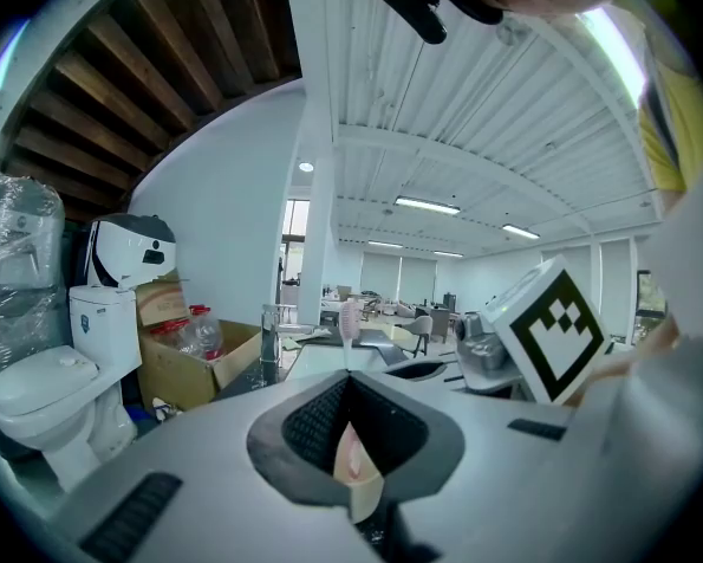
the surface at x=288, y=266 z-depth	16.4 ft.
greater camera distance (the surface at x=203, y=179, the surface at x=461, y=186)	The surface at x=461, y=186.
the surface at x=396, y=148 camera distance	5.8 ft.
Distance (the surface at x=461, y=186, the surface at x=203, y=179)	11.5 ft.
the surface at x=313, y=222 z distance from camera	6.6 ft.
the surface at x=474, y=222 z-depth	12.5 ft.
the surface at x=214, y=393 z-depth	1.7 ft.
